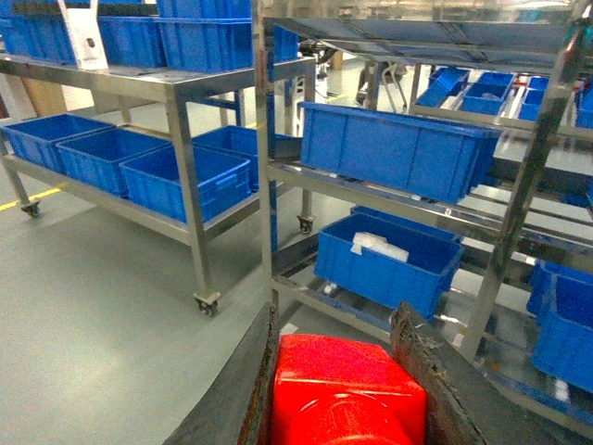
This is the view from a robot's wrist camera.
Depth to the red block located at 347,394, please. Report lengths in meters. About 0.074 m
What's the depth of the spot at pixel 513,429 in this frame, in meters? About 0.062 m
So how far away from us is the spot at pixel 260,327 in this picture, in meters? About 0.088 m
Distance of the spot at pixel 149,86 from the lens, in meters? About 1.102 m
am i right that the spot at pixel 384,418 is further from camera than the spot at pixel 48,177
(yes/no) No
